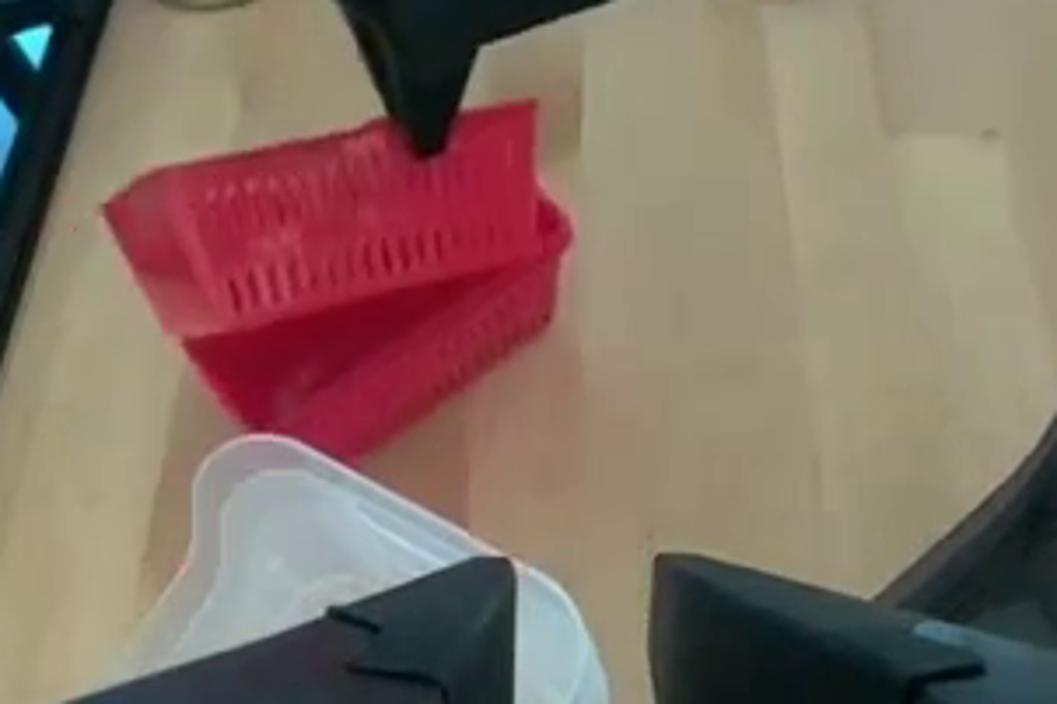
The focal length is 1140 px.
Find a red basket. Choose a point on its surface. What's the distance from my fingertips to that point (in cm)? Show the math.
Where the fingertips would meet: pixel (583, 623), depth ~ 11.0 cm
Red basket: pixel (302, 225), depth ~ 42.9 cm
Ahead = object depth - fingertip depth = 42.9 - 11.0 = 31.9 cm
Right of the fingertips ~ -7.7 cm
Down from the fingertips ~ -9.4 cm
Total distance = sqrt(ahead**2 + right**2 + down**2) = sqrt(31.9**2 + (-7.7)**2 + (-9.4)**2) = 34.1 cm
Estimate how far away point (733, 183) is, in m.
0.535
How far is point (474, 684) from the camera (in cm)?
7.7
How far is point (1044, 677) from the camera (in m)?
0.065
